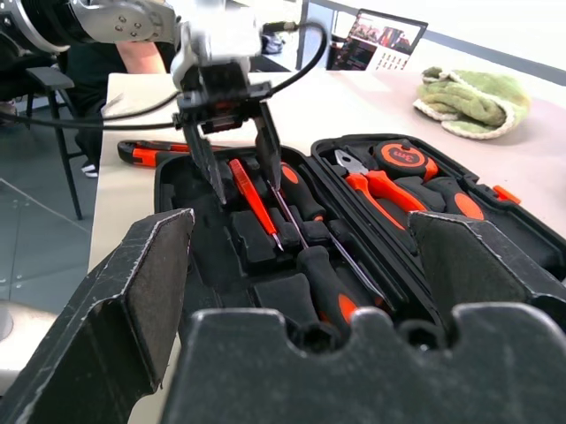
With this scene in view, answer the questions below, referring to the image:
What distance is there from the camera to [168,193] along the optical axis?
0.292 meters

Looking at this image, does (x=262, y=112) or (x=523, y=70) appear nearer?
(x=262, y=112)

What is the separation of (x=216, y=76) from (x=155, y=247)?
206 millimetres

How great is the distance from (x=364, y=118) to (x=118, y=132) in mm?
347

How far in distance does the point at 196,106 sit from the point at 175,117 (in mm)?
31

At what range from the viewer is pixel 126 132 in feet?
1.375

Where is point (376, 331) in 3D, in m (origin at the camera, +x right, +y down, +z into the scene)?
(0.014, 0.017, 0.048)

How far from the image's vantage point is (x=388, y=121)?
532 mm

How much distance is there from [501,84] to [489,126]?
0.078 m

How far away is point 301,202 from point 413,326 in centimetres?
24.5

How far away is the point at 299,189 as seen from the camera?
306 mm

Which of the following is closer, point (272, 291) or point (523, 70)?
point (272, 291)

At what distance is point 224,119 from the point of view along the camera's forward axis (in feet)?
0.946

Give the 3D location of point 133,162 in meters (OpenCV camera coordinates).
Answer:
(-0.150, -0.050, 0.359)

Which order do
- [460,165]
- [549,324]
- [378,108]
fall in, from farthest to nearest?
[378,108]
[460,165]
[549,324]

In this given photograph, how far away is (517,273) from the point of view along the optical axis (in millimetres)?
60

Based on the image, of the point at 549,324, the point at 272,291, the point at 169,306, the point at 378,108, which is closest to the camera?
the point at 549,324

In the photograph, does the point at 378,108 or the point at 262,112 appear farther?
the point at 378,108

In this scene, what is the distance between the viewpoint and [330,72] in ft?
2.311

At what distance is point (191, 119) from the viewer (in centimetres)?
27.3

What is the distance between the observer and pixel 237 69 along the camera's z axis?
24.8 centimetres

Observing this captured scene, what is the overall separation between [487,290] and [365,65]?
1.035 metres

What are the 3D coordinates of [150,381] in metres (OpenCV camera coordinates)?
(-0.025, 0.034, 0.068)
